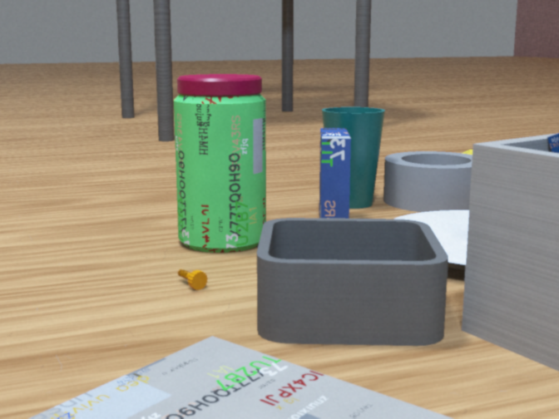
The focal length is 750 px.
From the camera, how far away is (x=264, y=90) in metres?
2.42

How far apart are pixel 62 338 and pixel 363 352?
18.5 centimetres

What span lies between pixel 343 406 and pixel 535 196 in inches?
6.42

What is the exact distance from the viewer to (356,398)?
0.36m

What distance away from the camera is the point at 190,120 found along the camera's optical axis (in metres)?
0.62

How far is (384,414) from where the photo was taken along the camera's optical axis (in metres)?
0.35

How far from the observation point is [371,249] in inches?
21.53

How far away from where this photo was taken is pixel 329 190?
70.0 cm

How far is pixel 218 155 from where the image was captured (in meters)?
0.62

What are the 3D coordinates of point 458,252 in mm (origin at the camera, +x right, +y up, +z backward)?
(151, -36, -631)

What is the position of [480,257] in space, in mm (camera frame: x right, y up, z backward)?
(122, -29, -456)

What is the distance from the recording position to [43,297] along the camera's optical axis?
53.5 centimetres

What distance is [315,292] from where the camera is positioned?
0.45 m

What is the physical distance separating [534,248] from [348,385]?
0.14 meters

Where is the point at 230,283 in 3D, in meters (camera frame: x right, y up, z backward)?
(-0.037, -0.056, -0.566)

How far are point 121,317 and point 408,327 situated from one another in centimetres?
19.0
